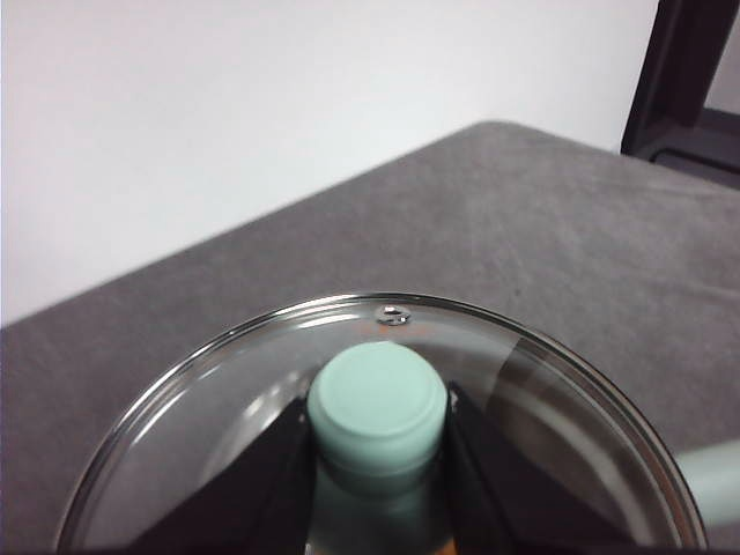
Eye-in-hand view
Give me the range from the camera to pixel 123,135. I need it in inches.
18.1in
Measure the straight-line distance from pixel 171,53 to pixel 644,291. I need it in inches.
18.9in
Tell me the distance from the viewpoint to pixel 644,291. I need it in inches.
19.7in
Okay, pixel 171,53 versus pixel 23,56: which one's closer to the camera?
pixel 23,56
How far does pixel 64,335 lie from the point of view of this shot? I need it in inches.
17.7in
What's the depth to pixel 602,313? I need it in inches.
18.7in
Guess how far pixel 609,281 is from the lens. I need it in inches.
20.2in
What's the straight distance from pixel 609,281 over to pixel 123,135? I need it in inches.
18.4in
